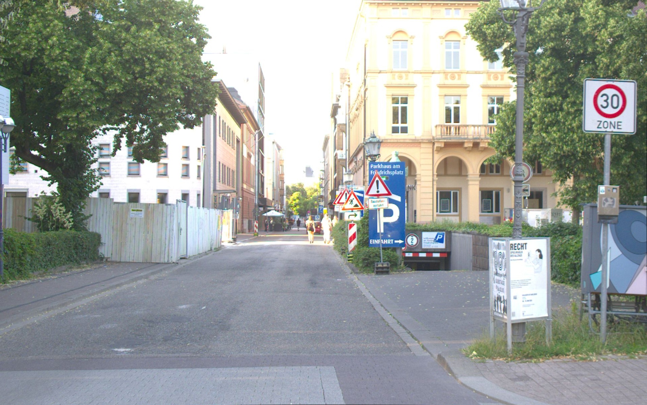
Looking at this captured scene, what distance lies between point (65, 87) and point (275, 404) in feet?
100

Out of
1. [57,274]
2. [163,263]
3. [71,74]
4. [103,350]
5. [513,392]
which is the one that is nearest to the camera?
[513,392]

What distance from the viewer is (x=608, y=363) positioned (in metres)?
12.1

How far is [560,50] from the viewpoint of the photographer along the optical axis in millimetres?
45953

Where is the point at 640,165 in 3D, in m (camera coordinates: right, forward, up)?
(12.69, 45.84, 1.28)

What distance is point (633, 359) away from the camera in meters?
12.2

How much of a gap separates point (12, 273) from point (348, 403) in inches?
695

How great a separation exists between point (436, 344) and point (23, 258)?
15.4 m

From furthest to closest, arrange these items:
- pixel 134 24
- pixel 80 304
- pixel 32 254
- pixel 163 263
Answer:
pixel 163 263, pixel 134 24, pixel 32 254, pixel 80 304

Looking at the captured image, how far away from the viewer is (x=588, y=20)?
47244 mm

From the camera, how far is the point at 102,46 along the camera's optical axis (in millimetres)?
39011

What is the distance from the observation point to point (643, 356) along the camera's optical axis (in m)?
12.3

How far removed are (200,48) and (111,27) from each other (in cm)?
302

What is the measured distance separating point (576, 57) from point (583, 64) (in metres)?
0.62

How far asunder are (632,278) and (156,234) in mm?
27686

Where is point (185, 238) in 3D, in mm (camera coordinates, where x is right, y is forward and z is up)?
(-4711, 40025, -1359)

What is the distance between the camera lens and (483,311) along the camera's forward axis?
67.1ft

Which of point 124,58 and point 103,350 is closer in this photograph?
point 103,350

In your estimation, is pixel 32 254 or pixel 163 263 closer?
pixel 32 254

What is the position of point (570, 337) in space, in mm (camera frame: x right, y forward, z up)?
(2830, 13122, -1568)

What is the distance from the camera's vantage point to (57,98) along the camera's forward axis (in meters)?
39.4

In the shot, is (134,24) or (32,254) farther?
(134,24)

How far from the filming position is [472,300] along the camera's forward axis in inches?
916
